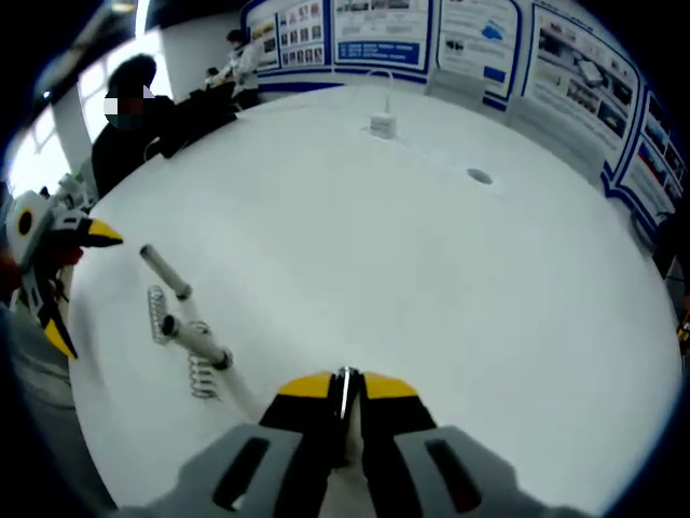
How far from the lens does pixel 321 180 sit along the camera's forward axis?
9.51 inches

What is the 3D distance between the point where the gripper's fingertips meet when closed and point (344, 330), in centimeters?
2.6

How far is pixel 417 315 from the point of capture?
144mm

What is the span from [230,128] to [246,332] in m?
0.522

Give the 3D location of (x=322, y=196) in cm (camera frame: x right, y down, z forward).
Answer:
(-2.6, -7.1, 22.2)

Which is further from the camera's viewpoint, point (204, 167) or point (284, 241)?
point (204, 167)

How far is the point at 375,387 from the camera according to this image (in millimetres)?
91

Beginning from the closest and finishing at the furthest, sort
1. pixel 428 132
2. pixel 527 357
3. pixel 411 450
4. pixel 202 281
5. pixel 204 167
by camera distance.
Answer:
1. pixel 411 450
2. pixel 527 357
3. pixel 202 281
4. pixel 204 167
5. pixel 428 132

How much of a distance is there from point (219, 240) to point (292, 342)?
0.126 meters

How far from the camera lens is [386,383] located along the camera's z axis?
0.307ft

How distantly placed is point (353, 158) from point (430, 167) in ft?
0.342

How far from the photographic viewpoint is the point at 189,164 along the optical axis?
0.312m

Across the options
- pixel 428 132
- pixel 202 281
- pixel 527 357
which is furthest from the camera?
pixel 428 132

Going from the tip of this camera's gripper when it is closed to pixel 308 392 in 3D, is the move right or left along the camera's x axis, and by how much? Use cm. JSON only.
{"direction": "left", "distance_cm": 2.1}

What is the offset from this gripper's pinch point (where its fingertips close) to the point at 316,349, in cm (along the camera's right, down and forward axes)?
(-2.4, -1.1, 0.6)

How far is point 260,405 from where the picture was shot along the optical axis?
0.356ft

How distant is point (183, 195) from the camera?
24.5 centimetres

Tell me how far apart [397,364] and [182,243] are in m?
0.227

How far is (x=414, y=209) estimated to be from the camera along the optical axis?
0.210 meters

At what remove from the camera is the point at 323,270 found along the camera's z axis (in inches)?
6.59

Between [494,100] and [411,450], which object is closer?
[411,450]

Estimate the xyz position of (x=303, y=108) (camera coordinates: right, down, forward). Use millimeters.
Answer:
(-116, -406, 470)

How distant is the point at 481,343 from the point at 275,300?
147 mm

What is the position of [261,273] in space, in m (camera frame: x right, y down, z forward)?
(-0.067, 0.005, 0.166)

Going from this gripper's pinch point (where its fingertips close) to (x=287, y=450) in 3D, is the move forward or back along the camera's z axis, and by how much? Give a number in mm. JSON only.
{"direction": "back", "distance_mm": 77}

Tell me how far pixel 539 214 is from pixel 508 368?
23.3 cm

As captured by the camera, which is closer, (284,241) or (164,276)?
(164,276)
